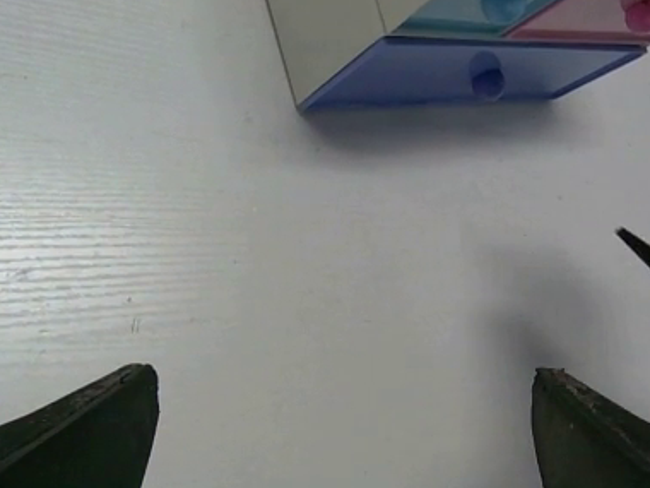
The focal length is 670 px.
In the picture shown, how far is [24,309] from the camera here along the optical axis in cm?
27.5

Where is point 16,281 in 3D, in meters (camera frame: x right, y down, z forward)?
(-0.124, 0.016, 0.276)

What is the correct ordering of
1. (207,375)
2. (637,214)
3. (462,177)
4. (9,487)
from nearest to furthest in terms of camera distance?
1. (9,487)
2. (207,375)
3. (462,177)
4. (637,214)

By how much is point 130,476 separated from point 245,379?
0.18 metres

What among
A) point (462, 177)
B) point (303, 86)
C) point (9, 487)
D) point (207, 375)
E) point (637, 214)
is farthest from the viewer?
point (637, 214)

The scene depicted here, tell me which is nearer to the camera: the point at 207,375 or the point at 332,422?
the point at 207,375

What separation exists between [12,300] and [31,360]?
2.5 centimetres

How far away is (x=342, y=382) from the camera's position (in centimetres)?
34.4

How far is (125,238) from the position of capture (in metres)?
0.30

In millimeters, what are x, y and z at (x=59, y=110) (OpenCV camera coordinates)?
(-115, -57, 303)

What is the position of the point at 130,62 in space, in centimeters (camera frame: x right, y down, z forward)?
(-9.0, -8.4, 32.7)

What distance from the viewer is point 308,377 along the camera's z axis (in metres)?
0.33

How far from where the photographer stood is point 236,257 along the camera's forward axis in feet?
1.08

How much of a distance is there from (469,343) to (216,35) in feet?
0.72

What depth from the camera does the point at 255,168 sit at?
0.35 m

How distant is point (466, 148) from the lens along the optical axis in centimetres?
43.4

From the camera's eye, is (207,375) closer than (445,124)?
Yes

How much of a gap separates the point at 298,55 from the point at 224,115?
0.05m

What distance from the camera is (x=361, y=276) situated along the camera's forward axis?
1.203 feet

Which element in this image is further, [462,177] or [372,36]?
[462,177]

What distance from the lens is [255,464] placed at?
30.8cm

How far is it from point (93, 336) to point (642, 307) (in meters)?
0.40

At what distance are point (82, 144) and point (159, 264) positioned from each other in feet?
0.20
